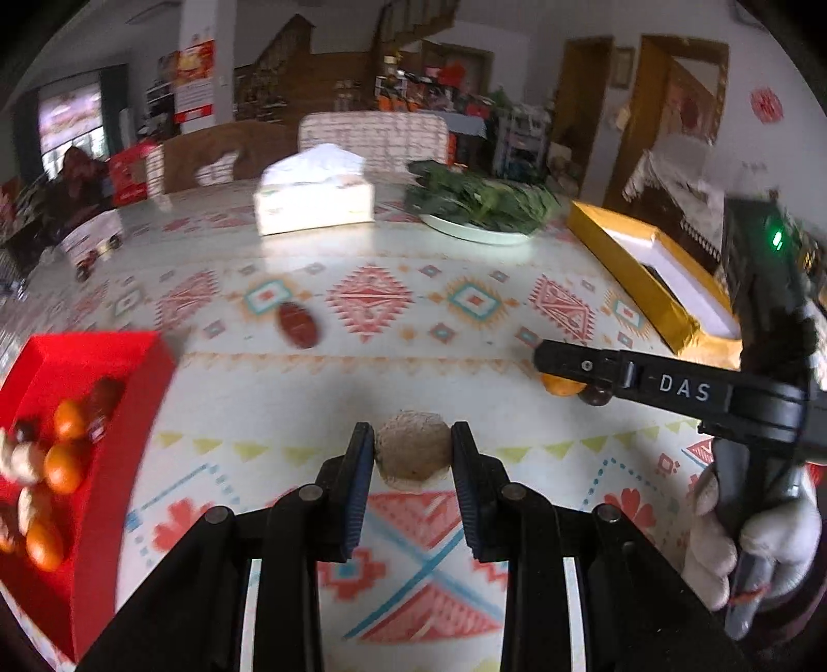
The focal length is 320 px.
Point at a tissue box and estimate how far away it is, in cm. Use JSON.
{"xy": [316, 199], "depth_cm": 32.5}
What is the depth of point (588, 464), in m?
0.167
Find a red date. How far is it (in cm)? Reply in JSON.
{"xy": [297, 324], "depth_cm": 20.4}
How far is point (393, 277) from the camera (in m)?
0.289
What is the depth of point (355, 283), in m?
0.278
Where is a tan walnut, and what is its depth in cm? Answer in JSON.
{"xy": [412, 453], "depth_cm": 10.9}
